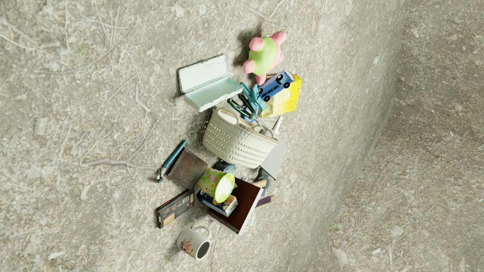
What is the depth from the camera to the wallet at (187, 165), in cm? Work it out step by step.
Edges: (195, 155), (178, 183)
Actual size across the view ≈ 10.0 cm
Size in pixels = √((195 − 178)² + (183 − 155)²) = 33 px
Focal length ≈ 350 px
Distance = focal length × actual size ÷ size in pixels = 350 × 10.0 ÷ 33 = 106.1 cm
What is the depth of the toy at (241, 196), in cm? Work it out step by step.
Edges: (249, 182), (227, 223)
Actual size across the view ≈ 17.0 cm
Size in pixels = √((249 − 227)² + (223 − 182)²) = 47 px
Distance = focal length × actual size ÷ size in pixels = 350 × 17.0 ÷ 47 = 126.6 cm
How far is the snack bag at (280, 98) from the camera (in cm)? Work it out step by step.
Edges: (299, 77), (260, 117)
Actual size across the view ≈ 21.7 cm
Size in pixels = √((299 − 260)² + (117 − 77)²) = 56 px
Distance = focal length × actual size ÷ size in pixels = 350 × 21.7 ÷ 56 = 135.6 cm
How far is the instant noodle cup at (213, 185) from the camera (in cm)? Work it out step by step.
Edges: (202, 174), (231, 192)
Actual size across the view ≈ 11.0 cm
Size in pixels = √((231 − 202)² + (192 − 174)²) = 34 px
Distance = focal length × actual size ÷ size in pixels = 350 × 11.0 ÷ 34 = 113.2 cm
